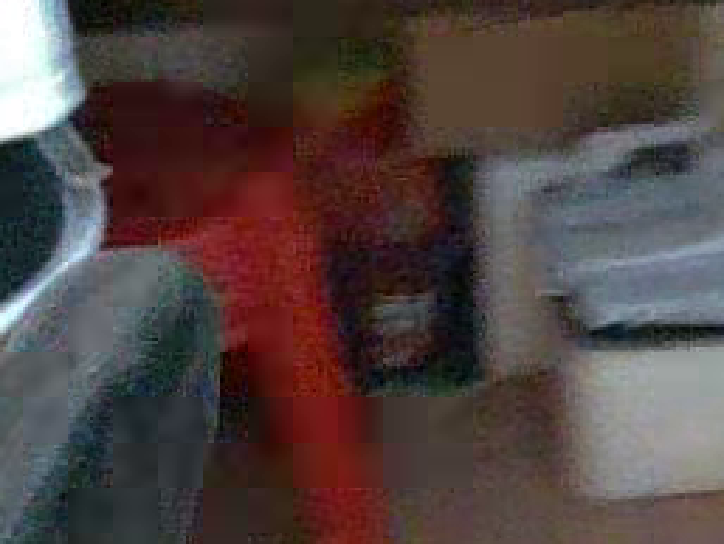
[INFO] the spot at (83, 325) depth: 8.6 cm.
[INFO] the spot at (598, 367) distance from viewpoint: 109.1 cm.
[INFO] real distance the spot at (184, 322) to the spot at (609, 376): 103.8 cm.
